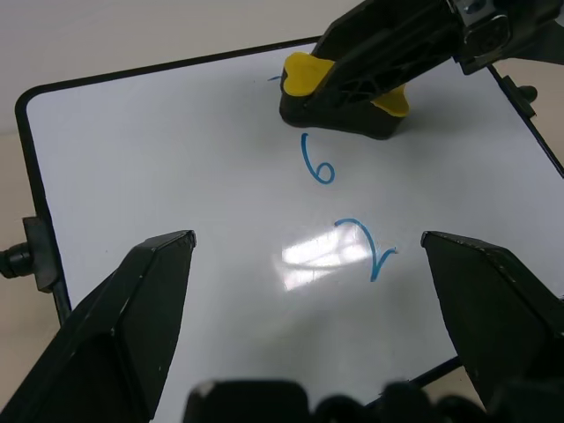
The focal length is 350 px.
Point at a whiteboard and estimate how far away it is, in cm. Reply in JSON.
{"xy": [187, 147], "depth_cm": 17.5}
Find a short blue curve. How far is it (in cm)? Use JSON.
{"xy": [376, 264], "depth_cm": 16.8}
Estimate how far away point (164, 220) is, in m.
0.160
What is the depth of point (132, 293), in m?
0.065
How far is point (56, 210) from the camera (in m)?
0.153
